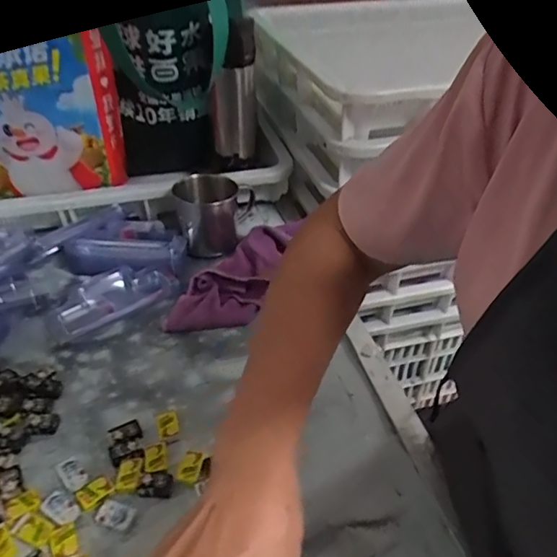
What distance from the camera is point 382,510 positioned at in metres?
0.38

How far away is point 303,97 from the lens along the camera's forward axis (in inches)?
25.63

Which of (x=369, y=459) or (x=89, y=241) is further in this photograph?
(x=89, y=241)

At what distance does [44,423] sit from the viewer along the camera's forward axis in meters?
0.43

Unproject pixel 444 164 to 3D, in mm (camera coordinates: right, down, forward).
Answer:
(100, -69, 299)

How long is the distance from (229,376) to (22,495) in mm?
195

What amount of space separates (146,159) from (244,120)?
15.6 centimetres

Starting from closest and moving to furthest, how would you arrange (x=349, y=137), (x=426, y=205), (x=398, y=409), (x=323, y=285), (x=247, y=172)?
(x=426, y=205) → (x=323, y=285) → (x=398, y=409) → (x=349, y=137) → (x=247, y=172)

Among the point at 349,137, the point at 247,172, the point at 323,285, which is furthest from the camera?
the point at 247,172

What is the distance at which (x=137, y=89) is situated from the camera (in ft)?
1.93

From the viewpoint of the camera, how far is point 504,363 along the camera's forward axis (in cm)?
25.7

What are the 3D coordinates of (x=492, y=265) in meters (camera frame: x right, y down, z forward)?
(0.123, -0.008, 0.286)

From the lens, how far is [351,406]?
45.7 cm

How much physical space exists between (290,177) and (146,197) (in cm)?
20.3

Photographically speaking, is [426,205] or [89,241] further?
[89,241]

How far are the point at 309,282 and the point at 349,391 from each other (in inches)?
6.17

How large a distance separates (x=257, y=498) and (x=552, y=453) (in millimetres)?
149

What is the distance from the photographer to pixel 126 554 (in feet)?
1.17

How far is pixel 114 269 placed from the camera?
0.58 meters

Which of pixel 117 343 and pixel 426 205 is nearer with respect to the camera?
pixel 426 205

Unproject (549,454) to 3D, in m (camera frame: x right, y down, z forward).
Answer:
(0.130, 0.084, 0.238)

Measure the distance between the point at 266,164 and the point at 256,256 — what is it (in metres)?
0.18

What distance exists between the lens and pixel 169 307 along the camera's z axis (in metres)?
0.56
